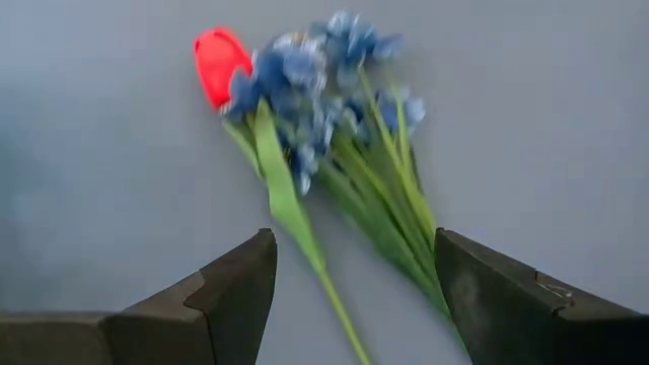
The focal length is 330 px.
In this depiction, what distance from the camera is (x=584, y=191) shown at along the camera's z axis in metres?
0.234

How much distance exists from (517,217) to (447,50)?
0.125 meters

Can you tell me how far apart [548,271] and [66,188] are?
0.996 ft

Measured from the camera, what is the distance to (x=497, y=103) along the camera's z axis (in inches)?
9.07

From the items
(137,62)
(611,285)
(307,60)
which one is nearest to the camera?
(307,60)

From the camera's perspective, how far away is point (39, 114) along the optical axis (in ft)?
0.596

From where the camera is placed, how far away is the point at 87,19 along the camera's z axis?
0.629 feet

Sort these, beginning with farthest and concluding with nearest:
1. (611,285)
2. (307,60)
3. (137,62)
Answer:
1. (611,285)
2. (137,62)
3. (307,60)

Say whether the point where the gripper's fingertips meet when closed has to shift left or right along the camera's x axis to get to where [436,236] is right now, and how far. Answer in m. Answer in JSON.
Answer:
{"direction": "right", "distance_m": 0.025}

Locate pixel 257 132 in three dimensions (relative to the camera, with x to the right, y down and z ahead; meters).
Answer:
(-0.037, -0.028, 0.173)

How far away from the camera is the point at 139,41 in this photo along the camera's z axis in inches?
7.69

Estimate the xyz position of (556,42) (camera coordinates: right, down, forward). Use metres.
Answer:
(0.172, -0.108, 0.244)

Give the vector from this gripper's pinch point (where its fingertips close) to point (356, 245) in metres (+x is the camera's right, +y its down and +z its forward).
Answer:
(0.008, 0.018, 0.093)

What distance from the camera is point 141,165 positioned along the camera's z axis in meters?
0.188

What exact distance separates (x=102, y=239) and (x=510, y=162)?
0.260 metres

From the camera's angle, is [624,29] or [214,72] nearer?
[214,72]

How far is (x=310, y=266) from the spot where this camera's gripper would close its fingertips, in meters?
0.094

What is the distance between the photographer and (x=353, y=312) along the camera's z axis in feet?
0.648

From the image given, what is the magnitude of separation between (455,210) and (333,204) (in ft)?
0.271

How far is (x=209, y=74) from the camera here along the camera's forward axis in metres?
0.174

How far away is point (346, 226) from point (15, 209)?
181 millimetres

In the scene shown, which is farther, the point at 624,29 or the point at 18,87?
the point at 624,29

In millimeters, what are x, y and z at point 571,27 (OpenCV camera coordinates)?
(186, -120, 248)

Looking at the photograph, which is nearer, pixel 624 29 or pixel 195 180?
pixel 195 180

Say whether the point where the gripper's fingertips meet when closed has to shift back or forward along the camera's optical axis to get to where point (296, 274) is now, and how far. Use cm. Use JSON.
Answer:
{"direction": "forward", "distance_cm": 8.5}

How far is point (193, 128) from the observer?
0.195m

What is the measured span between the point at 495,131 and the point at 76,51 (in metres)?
0.269
